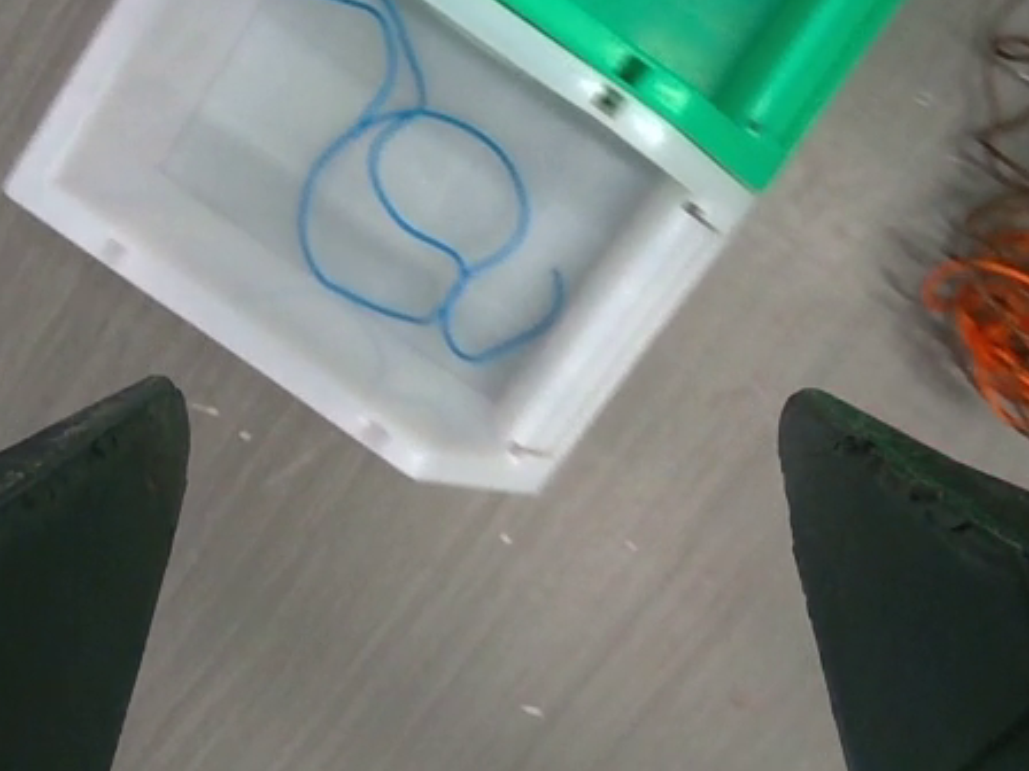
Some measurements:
How long is the white bin, measured along its longest visible side? (Unit: m) A rough figure will do. 0.18
How wide must the gripper open to fit around the white bin? (Unit: m) A rough figure will do. 0.12
please estimate depth for the white bin
(Unit: m) A rough figure will do. 0.34
